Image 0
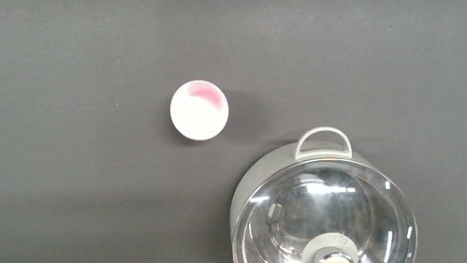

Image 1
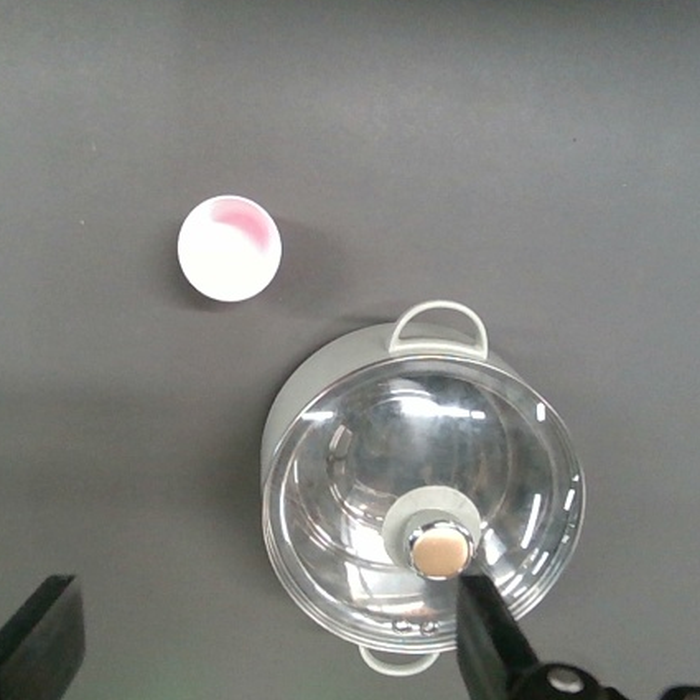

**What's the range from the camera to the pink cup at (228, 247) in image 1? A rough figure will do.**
about 20in

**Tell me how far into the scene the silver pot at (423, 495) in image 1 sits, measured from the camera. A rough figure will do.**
about 17in

